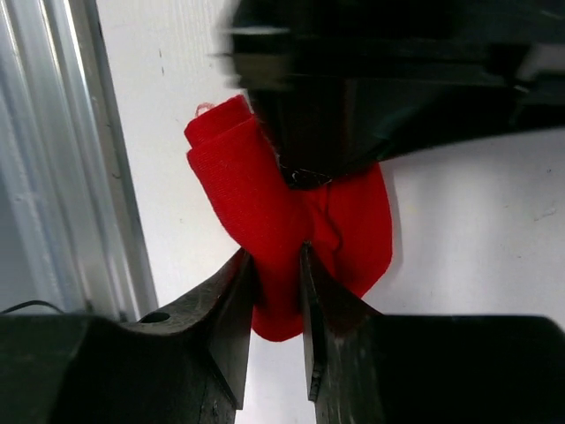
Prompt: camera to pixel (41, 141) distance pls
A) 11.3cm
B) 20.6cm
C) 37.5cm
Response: B

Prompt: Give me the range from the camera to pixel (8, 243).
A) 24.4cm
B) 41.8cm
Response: A

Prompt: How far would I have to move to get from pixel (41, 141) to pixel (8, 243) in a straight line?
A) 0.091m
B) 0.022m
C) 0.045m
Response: A

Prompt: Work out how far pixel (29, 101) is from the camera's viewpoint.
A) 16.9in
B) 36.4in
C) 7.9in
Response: C

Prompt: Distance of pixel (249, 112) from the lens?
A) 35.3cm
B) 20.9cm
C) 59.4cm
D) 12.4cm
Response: D

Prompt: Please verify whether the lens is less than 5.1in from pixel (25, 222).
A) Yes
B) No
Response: B

